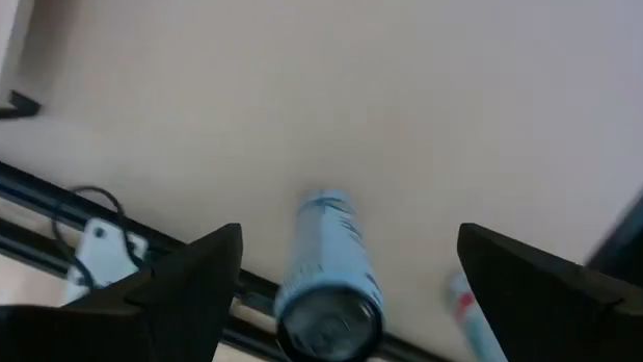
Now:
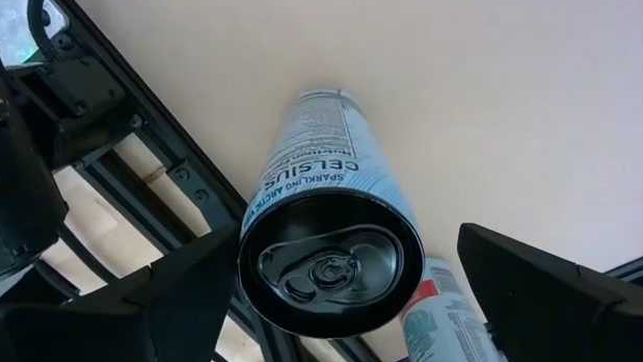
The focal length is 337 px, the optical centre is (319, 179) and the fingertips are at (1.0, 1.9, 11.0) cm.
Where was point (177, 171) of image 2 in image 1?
[247, 298]
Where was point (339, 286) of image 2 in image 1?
[339, 339]
